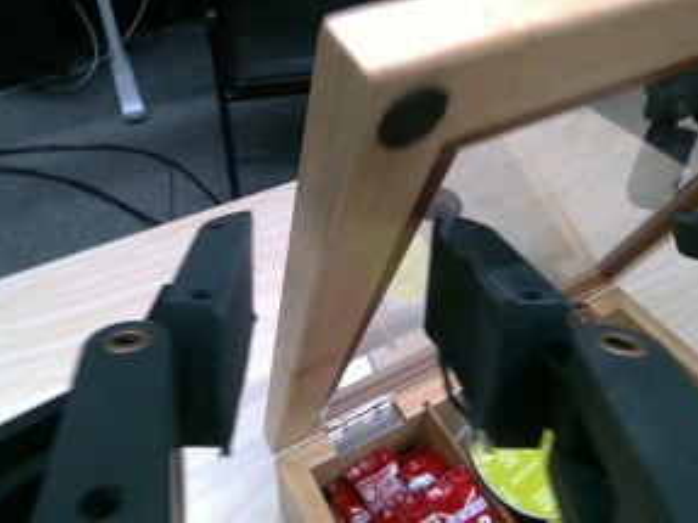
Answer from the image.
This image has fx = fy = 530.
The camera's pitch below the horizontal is 48 deg.
